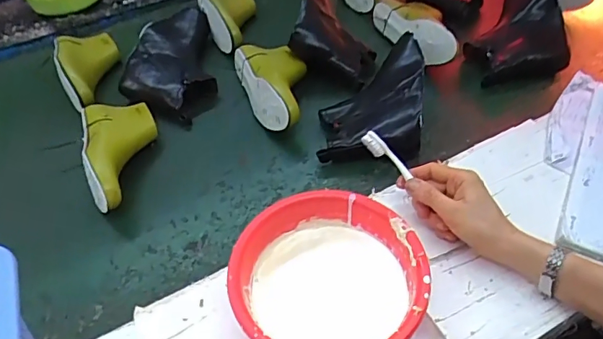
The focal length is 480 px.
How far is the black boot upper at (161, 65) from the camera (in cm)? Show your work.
Edges: (186, 7), (186, 125)
Physical size: about 21.3 cm
Apparent size = 125 - 7 = 118 px
Distance from the camera = focal length * physical size / apparent size = 480 * 21.3 / 118 = 86.6 cm
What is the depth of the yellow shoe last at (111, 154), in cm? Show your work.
Edges: (106, 104), (106, 213)
Physical size: about 16.2 cm
Apparent size = 213 - 104 = 109 px
Distance from the camera = focal length * physical size / apparent size = 480 * 16.2 / 109 = 71.3 cm
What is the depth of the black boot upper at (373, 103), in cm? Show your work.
Edges: (405, 33), (405, 160)
Physical size: about 19.8 cm
Apparent size = 160 - 33 = 127 px
Distance from the camera = focal length * physical size / apparent size = 480 * 19.8 / 127 = 74.8 cm
